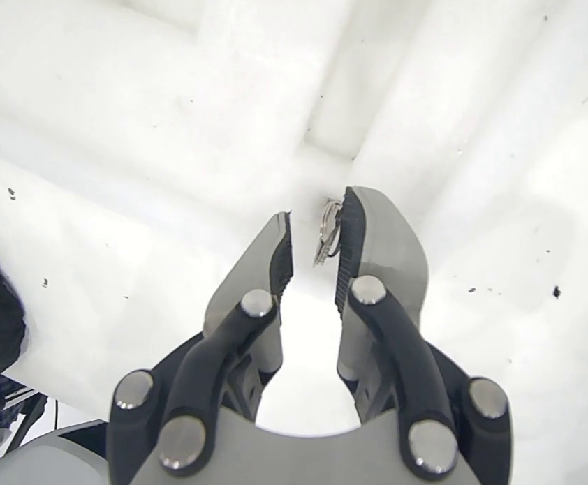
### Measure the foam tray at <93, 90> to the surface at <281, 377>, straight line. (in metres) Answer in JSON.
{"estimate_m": 0.231}

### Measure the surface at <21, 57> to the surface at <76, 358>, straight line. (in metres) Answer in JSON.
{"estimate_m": 0.293}

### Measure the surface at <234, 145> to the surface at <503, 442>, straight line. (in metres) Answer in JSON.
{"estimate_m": 0.130}

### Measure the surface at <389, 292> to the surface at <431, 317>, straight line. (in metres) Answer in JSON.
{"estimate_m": 0.135}

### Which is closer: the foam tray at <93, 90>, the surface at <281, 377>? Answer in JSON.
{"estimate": "foam tray at <93, 90>"}

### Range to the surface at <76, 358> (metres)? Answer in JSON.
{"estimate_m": 0.342}

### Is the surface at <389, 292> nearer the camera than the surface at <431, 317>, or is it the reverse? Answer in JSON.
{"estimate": "surface at <389, 292>"}

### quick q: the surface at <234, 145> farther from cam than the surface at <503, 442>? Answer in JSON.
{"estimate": true}

